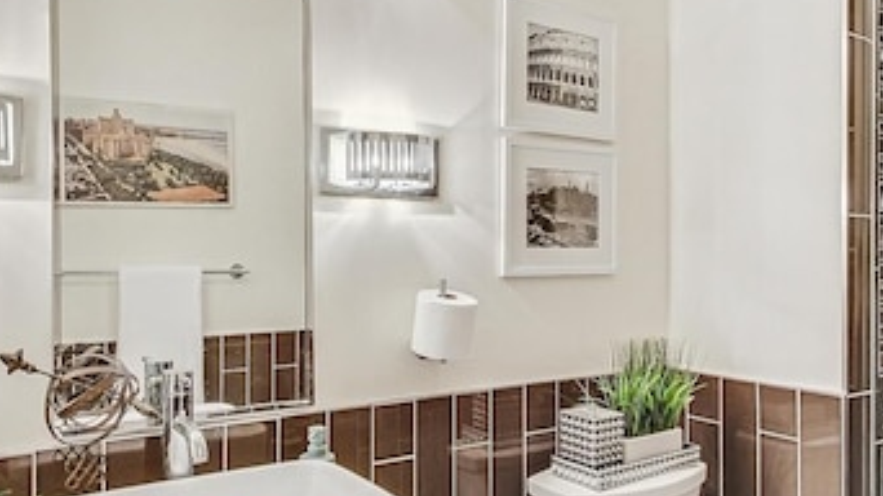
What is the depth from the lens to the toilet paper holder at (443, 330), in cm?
174.7
